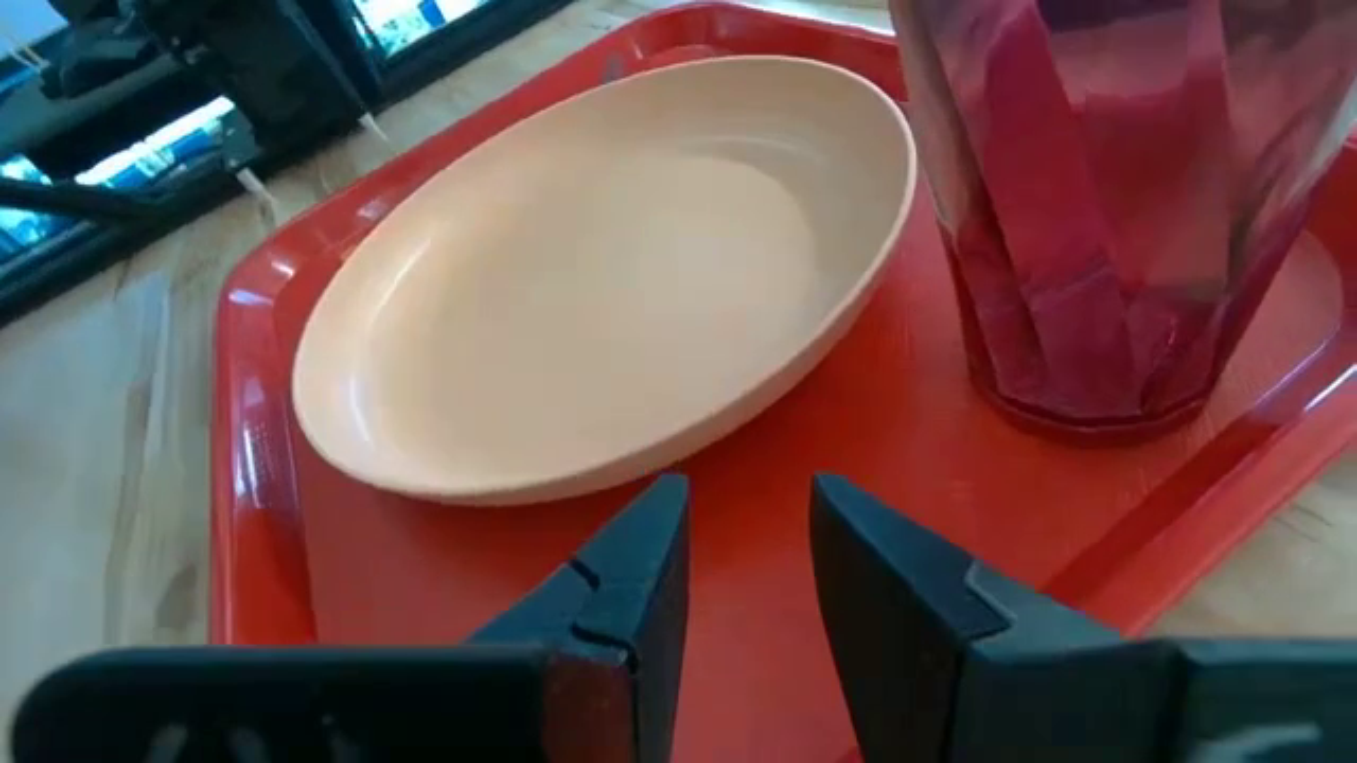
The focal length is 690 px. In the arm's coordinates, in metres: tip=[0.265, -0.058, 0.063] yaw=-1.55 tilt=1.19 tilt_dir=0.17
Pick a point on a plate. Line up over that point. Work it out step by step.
Plate: pixel (605, 297)
Spot straight below the gripper: (853, 692)
Error right in the image ≈ -0.072 m
Error up in the image ≈ 0.165 m
Image right, in the arm's axes = (cos(yaw), sin(yaw)) = (cos(-1.55), sin(-1.55)) = (0.021, -1.000)
Image up, in the arm's axes = (-sin(yaw), cos(yaw)) = (1.000, 0.021)
Move = error right × image right + error up × image up = -0.072 × (0.021, -1.000) + 0.165 × (1.000, 0.021) = (0.163, 0.075) m
Target = tip + move = (0.265, -0.058) + (0.163, 0.075) = (0.428, 0.017) m
Length of the move = √(0.163² + 0.075²) = 0.179 m
Lined up to begin with (within 0.02 m)? 0.179 ≥ 0.02, so no
